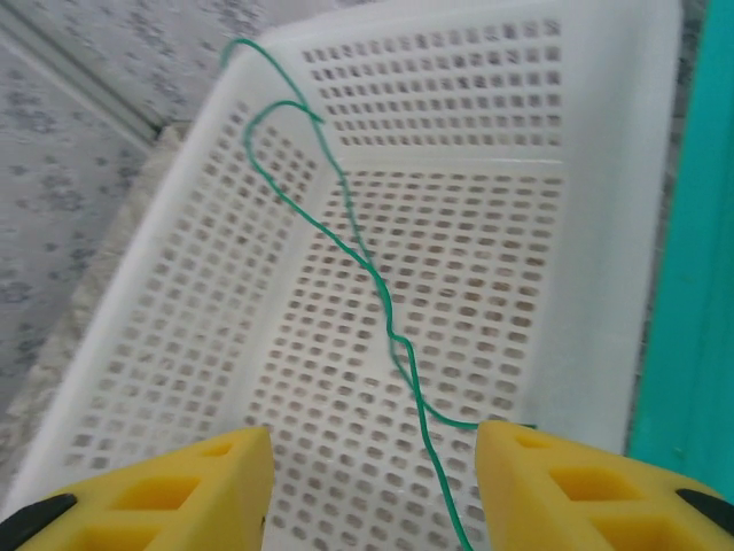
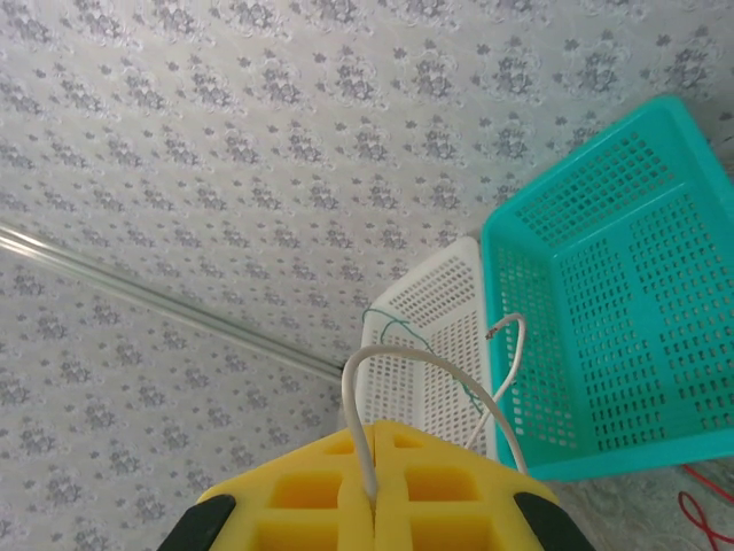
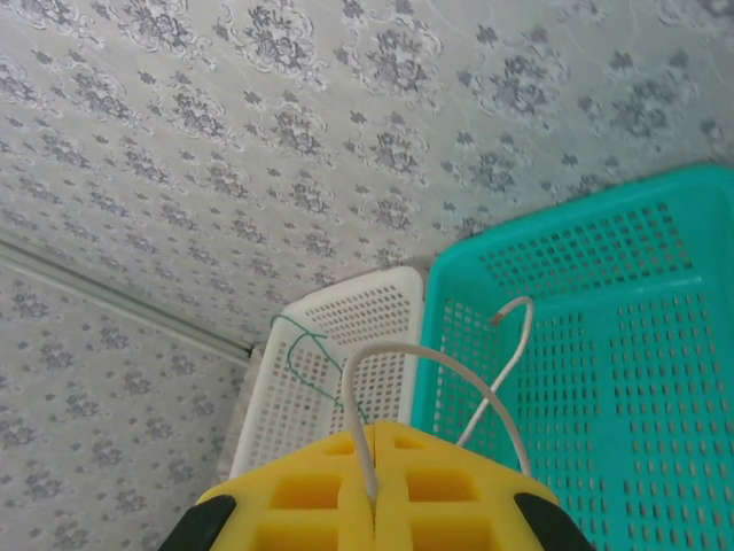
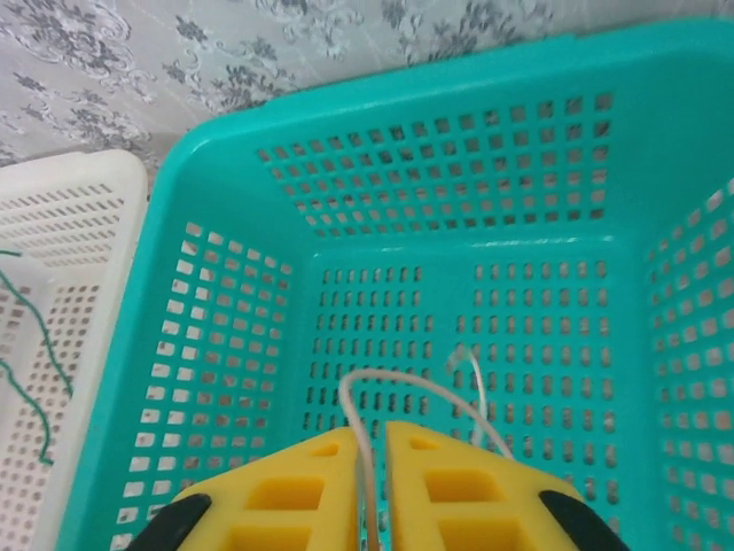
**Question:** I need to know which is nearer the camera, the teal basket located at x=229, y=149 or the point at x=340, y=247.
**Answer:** teal basket located at x=229, y=149

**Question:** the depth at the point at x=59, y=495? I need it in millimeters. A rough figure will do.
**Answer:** 191

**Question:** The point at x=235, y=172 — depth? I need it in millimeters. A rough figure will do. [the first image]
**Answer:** 307

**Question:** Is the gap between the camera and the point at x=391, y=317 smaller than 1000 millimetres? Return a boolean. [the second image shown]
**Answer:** True

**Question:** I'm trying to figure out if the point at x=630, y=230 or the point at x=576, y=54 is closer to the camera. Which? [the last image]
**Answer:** point at x=576, y=54

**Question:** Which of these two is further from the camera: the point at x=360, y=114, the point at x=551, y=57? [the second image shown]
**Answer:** point at x=360, y=114

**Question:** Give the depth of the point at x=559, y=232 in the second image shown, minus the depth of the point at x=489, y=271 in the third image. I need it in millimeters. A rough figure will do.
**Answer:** 140

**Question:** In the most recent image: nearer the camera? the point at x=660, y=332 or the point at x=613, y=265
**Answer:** point at x=660, y=332

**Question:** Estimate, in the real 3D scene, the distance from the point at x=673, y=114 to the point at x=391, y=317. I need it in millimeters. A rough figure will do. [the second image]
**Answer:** 493

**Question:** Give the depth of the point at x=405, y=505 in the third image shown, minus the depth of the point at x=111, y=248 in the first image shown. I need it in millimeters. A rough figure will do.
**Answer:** -405

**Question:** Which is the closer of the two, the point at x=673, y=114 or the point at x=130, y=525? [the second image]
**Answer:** point at x=673, y=114

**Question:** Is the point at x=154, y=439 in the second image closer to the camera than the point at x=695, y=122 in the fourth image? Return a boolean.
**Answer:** False

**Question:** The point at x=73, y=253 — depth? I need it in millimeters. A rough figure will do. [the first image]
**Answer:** 525

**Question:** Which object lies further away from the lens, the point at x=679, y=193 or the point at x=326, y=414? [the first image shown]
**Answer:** point at x=326, y=414

